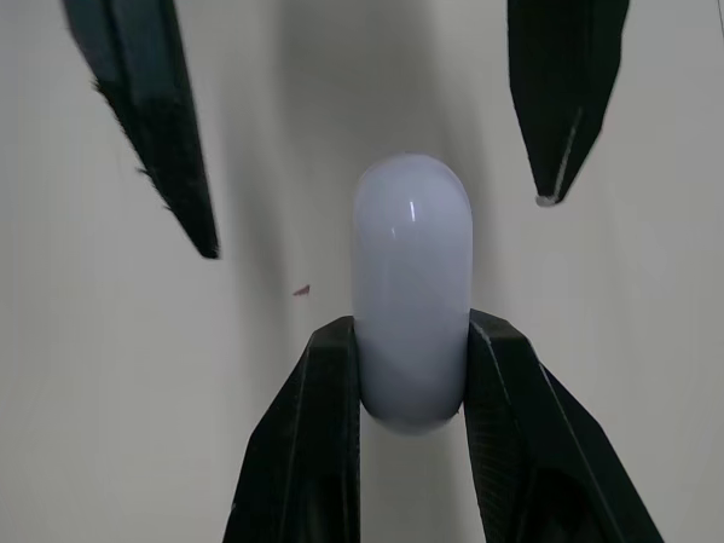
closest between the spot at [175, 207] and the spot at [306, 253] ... the spot at [175, 207]
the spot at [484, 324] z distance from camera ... 0.083 metres
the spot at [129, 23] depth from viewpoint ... 0.069 metres
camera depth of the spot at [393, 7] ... 0.205 metres
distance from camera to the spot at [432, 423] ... 0.082 metres
